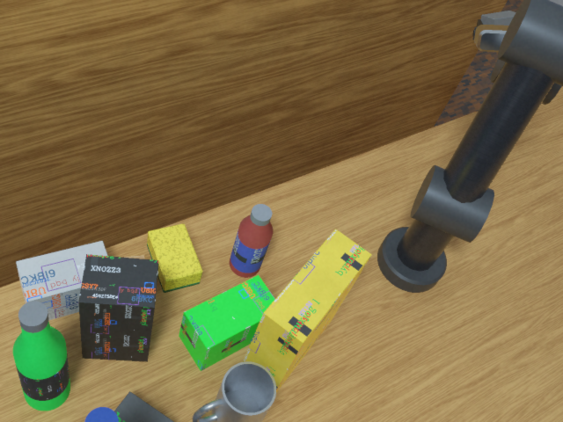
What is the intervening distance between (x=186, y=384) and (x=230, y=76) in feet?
2.374

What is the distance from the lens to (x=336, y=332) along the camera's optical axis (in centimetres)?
105.8

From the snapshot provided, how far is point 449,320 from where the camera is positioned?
111.5cm

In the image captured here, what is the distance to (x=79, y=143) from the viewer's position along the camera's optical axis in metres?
1.357

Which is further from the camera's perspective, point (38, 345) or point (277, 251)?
point (277, 251)

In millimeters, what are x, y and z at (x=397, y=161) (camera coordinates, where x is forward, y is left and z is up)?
(1296, -221, 95)

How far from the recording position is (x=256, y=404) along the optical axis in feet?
3.153

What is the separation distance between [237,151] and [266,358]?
2.927 ft

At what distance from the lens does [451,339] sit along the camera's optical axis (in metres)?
1.095

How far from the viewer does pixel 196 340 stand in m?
0.936

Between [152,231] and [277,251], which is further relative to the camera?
[277,251]

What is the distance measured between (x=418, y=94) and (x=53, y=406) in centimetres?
144.2

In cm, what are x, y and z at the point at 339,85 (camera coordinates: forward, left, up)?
(171.7, -14.6, 31.8)

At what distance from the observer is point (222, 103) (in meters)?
1.508

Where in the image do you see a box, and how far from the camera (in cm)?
[224,322], 94.0 cm

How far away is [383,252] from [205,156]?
659 mm

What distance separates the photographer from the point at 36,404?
881 millimetres

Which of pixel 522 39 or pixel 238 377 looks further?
pixel 238 377
